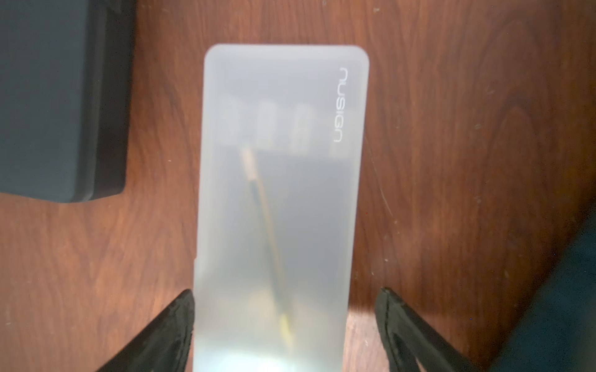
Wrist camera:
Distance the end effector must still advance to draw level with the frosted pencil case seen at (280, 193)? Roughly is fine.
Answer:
About 0.03 m.
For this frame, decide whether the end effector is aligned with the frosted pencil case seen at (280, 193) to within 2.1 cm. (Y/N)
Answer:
N
